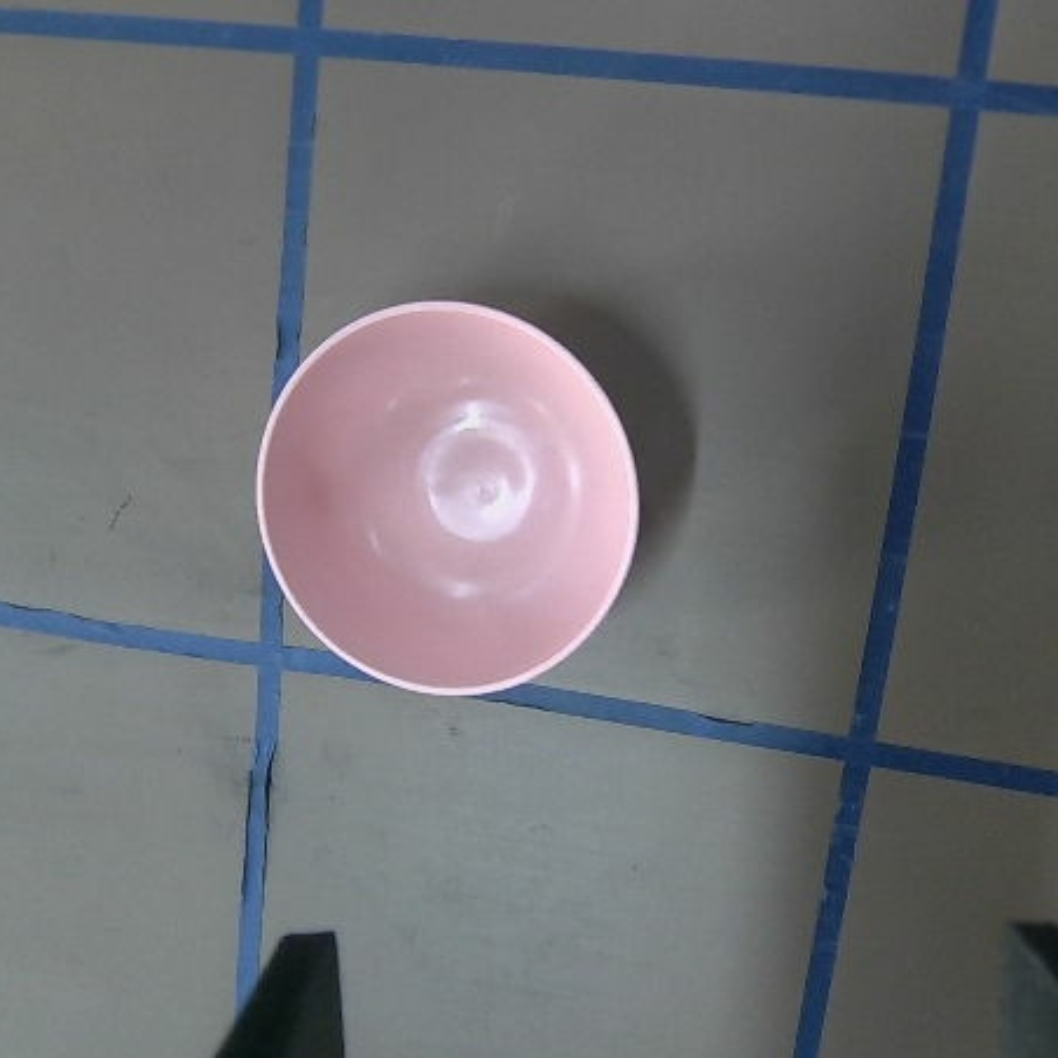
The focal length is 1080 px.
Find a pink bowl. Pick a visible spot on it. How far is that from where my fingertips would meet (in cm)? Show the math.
Where the fingertips would meet: at (661, 954), depth: about 16.0 cm
Pink bowl: at (448, 490), depth: about 41.9 cm
Ahead = object depth - fingertip depth = 41.9 - 16.0 = 25.9 cm
Right of the fingertips: about -6.3 cm
Down from the fingertips: about -8.5 cm
Distance = sqrt(ahead^2 + right^2 + down^2) = sqrt(25.9^2 + (-6.3)^2 + (-8.5)^2) = 28.0 cm
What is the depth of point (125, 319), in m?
0.437
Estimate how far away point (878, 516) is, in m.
0.401
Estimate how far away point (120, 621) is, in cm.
46.0
